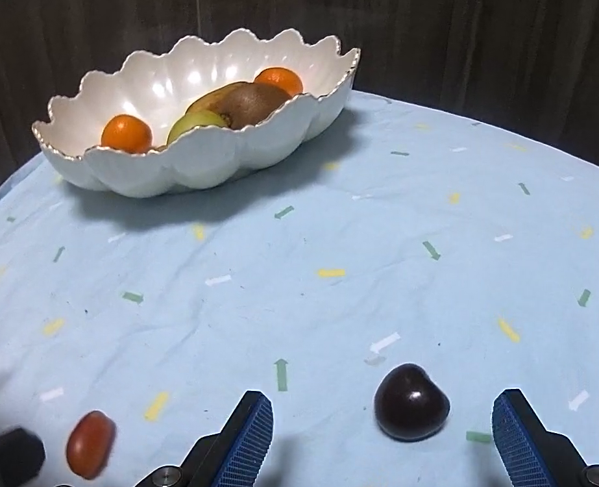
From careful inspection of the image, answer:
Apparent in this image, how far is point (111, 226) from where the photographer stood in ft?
0.878

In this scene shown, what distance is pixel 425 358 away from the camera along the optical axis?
0.167m

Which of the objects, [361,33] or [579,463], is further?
[361,33]

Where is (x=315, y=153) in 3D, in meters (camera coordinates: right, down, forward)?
(0.011, -0.072, 0.318)

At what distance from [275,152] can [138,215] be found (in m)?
0.109

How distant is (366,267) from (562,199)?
0.171 meters

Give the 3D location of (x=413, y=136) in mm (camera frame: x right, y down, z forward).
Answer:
(97, -96, 336)

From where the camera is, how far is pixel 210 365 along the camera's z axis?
0.577 ft

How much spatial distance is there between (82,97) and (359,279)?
0.337 meters

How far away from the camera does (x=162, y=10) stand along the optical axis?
50.6 cm

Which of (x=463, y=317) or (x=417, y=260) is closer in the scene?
(x=463, y=317)

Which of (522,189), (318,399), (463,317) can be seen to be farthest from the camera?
(522,189)

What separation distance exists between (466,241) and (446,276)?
0.115ft

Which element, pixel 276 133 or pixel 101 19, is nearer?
pixel 276 133

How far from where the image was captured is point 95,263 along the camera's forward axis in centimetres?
23.9

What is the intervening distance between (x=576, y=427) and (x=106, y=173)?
0.940ft

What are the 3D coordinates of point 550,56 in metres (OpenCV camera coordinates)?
(0.296, -0.248, 0.390)

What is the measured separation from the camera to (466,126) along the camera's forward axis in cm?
35.4

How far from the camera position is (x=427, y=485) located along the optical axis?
12.2 cm

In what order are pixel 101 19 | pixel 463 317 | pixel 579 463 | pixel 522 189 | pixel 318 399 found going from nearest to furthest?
pixel 579 463 → pixel 318 399 → pixel 463 317 → pixel 522 189 → pixel 101 19

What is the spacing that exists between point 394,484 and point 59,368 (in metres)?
0.175

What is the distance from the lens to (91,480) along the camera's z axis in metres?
0.133

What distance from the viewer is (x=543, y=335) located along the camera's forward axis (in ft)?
0.547
